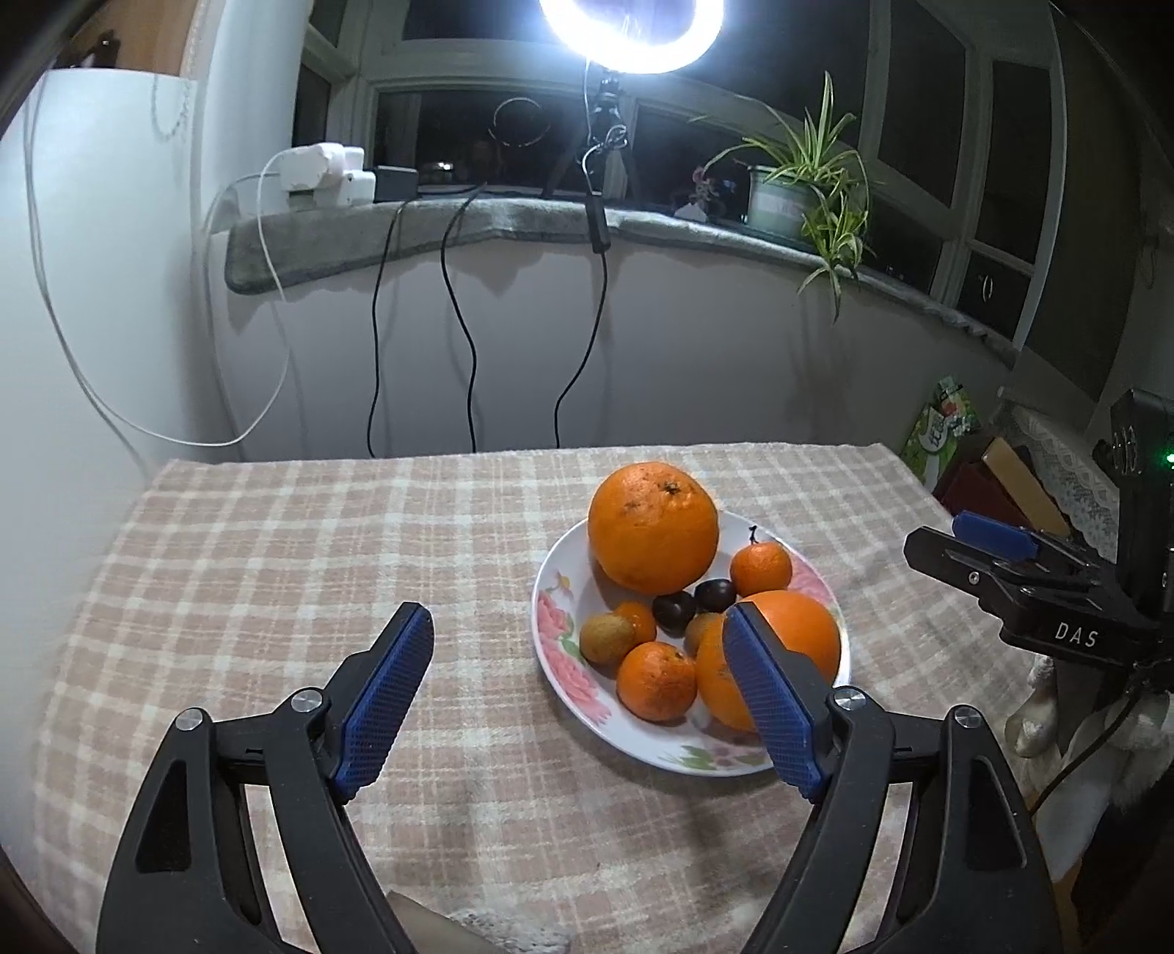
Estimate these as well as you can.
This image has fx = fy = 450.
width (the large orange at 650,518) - 6.8 centimetres
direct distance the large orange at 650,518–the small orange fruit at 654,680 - 7.8 centimetres
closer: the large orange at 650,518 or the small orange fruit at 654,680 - the small orange fruit
